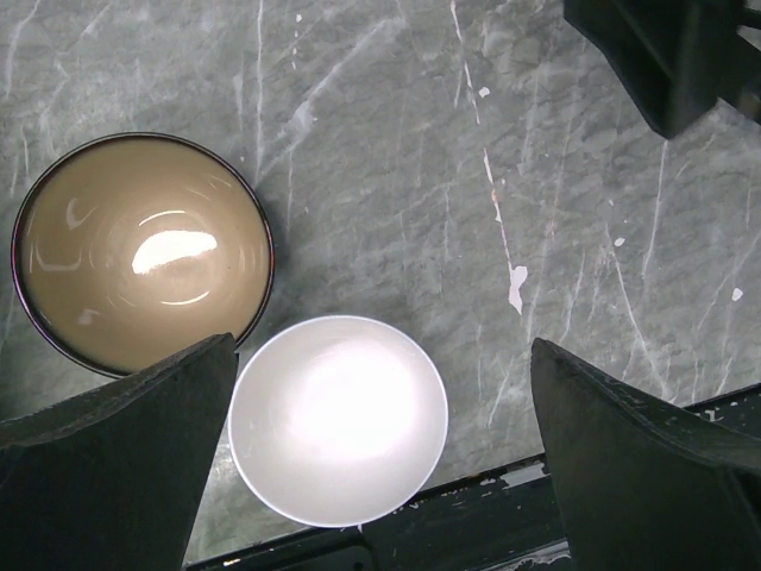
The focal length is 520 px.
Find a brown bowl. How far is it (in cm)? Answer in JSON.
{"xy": [143, 252], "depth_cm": 29.9}
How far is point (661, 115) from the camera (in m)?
0.171
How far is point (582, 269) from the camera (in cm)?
36.3
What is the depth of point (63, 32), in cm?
29.9
